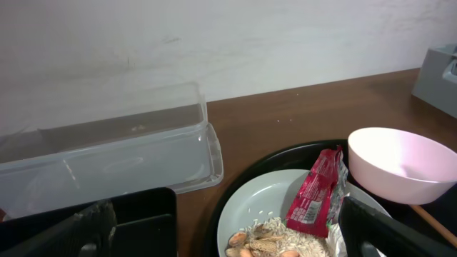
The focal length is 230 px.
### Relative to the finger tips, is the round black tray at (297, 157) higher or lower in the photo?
In the photo, the round black tray at (297, 157) appears higher than the finger tips.

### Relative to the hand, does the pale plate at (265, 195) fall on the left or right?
Right, no doubt.

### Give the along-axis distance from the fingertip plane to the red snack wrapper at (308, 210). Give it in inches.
Roughly 4.8 inches ahead of the tips.

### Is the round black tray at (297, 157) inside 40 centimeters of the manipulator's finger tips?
Yes

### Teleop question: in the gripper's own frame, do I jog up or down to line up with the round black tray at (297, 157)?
For pointing at the round black tray at (297, 157), the required vertical shift in the gripper's own frame is down.

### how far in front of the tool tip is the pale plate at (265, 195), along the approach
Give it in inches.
6.6 inches along the approach axis.

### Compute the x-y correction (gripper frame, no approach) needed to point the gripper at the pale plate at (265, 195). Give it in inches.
The in-plane displacement from the gripper axis to the pale plate at (265, 195) amounts to 1.9 inches right and 5.6 inches down.

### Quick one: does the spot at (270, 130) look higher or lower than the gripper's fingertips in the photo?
In the photo, the spot at (270, 130) appears higher than the gripper's fingertips.

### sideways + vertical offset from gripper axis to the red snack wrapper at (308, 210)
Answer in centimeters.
The gripper should go 9.0 centimeters right and 12.5 centimeters down.

